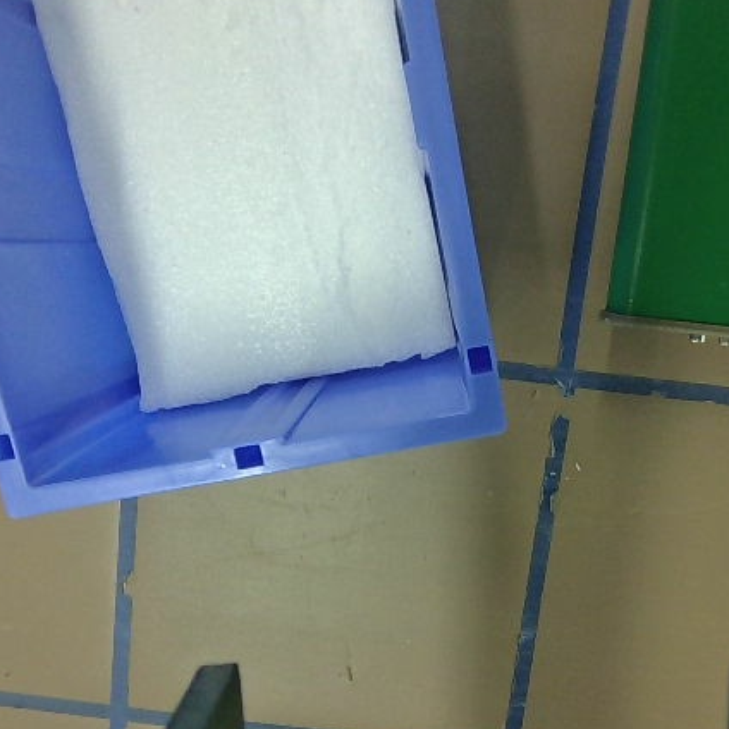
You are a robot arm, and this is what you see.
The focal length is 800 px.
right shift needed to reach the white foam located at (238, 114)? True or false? false
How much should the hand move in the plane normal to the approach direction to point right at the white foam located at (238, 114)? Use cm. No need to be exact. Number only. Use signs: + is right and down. [-10, -17]
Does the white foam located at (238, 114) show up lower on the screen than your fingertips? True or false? false
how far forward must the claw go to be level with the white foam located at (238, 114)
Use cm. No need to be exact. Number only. 25
